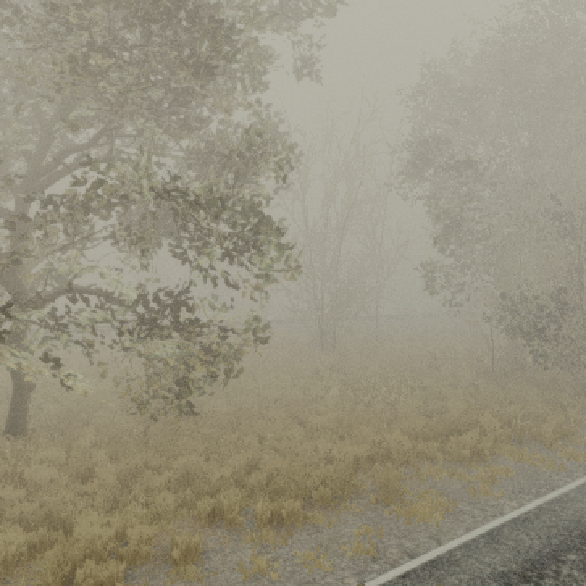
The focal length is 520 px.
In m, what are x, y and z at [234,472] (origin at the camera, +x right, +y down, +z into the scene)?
(-1.10, 3.58, 11.71)

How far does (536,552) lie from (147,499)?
21.5 ft

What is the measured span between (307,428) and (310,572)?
7023mm

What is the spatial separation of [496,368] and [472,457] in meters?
12.0

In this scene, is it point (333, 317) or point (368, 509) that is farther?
point (333, 317)

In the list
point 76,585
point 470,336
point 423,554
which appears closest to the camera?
point 76,585

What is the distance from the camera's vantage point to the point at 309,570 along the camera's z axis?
312 inches

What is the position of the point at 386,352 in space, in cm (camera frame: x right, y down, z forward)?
(525, 306, 2856)

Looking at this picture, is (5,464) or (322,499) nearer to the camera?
(322,499)

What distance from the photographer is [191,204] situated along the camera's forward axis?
8429mm

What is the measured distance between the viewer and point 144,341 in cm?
1140

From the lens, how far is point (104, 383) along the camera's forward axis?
1896 cm

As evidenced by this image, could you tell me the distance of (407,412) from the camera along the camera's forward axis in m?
14.6

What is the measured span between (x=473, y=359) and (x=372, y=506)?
55.6 feet

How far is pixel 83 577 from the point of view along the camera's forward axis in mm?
7479

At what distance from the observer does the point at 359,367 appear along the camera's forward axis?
2291 centimetres

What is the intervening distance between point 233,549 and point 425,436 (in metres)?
6.72

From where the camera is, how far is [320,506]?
1007 centimetres

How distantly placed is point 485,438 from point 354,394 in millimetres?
5121

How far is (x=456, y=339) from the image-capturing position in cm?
3334

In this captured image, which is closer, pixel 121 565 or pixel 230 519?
pixel 121 565

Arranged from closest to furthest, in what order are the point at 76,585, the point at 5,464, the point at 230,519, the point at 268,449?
the point at 76,585, the point at 230,519, the point at 5,464, the point at 268,449
